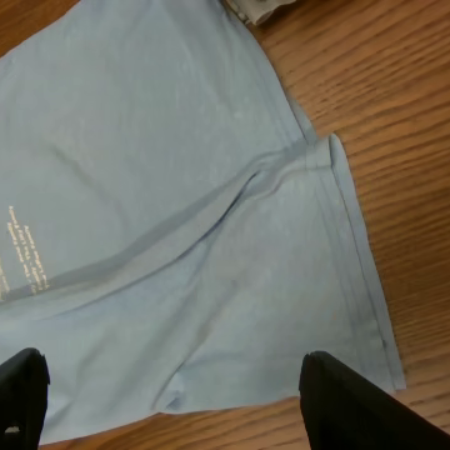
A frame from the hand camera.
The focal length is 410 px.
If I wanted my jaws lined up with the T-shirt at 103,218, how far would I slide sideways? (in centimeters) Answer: left: 6.0 centimeters
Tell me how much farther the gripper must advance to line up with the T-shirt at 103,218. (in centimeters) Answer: roughly 24.0 centimeters
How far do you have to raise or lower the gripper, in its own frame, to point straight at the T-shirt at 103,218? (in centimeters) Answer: down: 6.6 centimeters
